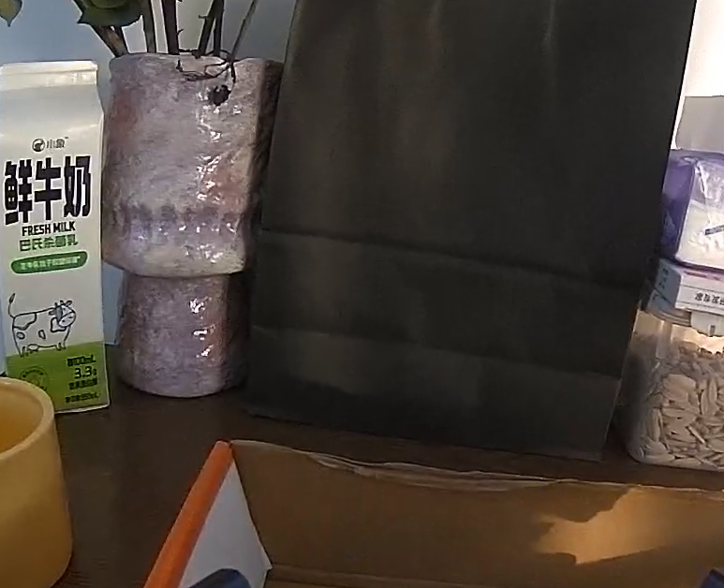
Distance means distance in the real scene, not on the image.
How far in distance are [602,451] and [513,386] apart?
8.1cm

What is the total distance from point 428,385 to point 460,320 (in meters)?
0.05

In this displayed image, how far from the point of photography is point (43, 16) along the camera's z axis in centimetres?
54.9

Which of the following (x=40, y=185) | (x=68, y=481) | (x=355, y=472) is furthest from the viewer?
(x=40, y=185)

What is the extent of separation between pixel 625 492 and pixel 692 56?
37.9cm

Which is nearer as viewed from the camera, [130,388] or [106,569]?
[106,569]

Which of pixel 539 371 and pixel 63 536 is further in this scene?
pixel 539 371

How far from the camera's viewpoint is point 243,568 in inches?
10.93

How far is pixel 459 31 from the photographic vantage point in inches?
16.77

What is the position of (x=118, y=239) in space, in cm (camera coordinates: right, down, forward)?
(-16.6, -4.1, 45.8)

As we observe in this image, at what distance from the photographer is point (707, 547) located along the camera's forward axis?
295mm

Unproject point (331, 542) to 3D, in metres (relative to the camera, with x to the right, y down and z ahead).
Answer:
(-0.016, 0.112, 0.306)

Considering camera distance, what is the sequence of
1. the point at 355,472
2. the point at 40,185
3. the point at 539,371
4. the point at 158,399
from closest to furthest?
the point at 355,472, the point at 40,185, the point at 539,371, the point at 158,399

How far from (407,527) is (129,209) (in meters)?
0.28

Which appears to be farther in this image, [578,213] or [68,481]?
[578,213]

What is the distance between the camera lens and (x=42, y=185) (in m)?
0.41

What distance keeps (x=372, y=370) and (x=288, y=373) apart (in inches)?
2.27

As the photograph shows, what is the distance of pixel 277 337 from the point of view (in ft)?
1.56

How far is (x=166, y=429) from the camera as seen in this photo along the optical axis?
0.45 m

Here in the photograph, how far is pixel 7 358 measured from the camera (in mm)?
423

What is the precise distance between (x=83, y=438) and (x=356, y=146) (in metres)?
0.26

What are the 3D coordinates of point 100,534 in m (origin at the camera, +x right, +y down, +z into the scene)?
(-0.140, 0.119, 0.333)

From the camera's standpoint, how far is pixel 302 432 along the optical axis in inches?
18.58
